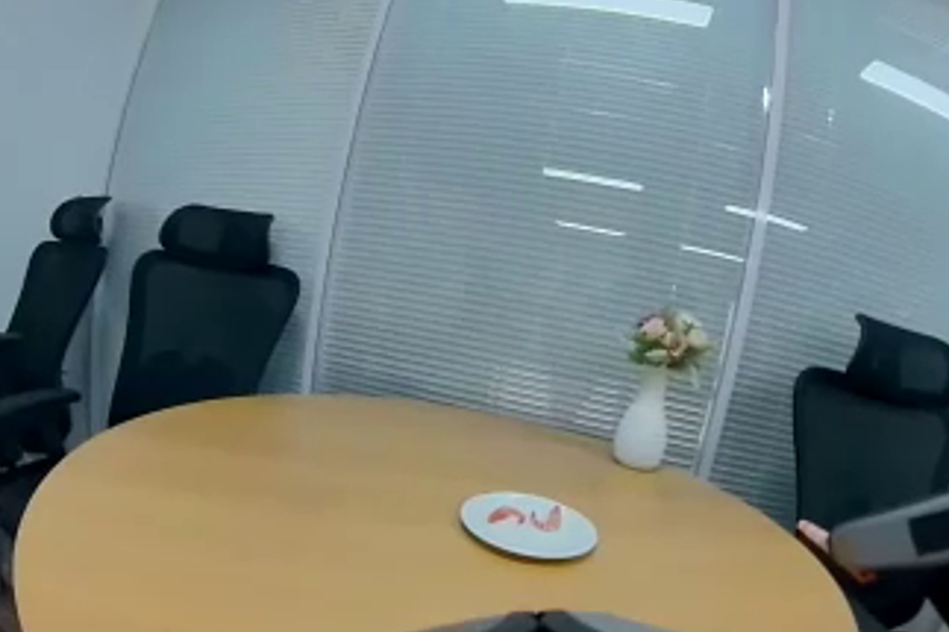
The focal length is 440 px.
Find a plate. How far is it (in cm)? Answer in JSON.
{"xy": [521, 524], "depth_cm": 47.4}
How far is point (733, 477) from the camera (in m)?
1.035
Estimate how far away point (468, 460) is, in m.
0.675
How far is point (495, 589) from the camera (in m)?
0.354
